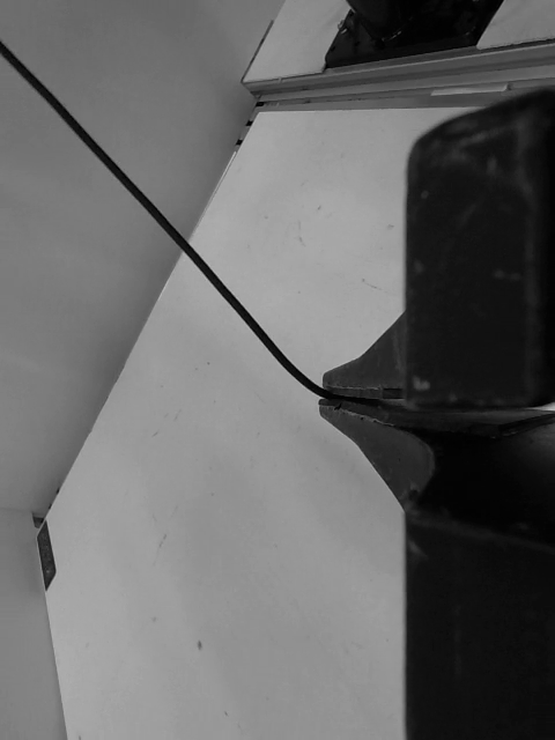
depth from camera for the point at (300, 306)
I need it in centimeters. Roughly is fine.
I'd estimate 42 cm.
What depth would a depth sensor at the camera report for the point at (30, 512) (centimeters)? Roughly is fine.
That's 74 cm.
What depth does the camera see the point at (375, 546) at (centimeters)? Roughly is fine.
About 29 cm from the camera.
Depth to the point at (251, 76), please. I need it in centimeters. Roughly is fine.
About 64 cm from the camera.
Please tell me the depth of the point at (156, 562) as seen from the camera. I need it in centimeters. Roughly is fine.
45 cm.
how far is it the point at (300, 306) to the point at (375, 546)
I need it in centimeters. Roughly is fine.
roughly 22 cm
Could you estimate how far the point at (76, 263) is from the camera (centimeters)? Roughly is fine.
Maybe 62 cm.
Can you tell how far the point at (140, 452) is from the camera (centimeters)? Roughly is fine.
The camera is 54 cm from the point at (140, 452).
